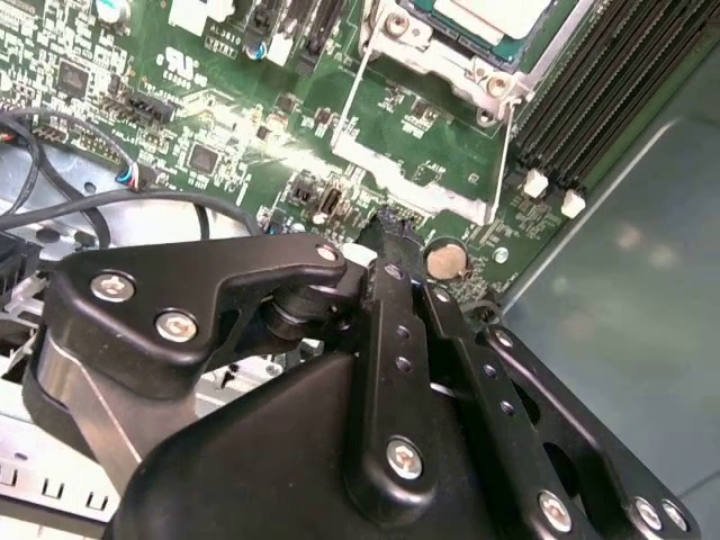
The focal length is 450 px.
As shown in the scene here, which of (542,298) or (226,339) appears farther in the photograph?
(542,298)

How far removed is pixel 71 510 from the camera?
20.2cm

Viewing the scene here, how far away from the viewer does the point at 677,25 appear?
16.5 cm

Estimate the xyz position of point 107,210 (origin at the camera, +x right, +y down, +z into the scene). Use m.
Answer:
(-0.128, -0.029, 0.227)

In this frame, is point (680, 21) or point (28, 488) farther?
point (28, 488)

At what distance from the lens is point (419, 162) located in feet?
0.647

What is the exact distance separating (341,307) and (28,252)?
0.132 m

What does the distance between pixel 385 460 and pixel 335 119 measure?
0.511 ft

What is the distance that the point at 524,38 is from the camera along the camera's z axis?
164 millimetres

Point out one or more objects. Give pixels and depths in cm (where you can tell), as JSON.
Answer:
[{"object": "cpu cover", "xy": [396, 32], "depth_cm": 16.3}, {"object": "thin wire locking lever", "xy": [357, 83]}]

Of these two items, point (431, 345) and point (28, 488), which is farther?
point (28, 488)

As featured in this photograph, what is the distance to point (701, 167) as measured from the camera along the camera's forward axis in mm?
158

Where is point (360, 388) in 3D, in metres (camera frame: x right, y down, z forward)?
(0.000, 0.020, 0.075)

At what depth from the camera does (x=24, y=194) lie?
7.68 inches

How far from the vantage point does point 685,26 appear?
0.166 metres

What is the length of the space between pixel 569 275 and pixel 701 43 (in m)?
0.101

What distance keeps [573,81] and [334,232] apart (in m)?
0.119

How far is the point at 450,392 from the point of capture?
9.2 centimetres
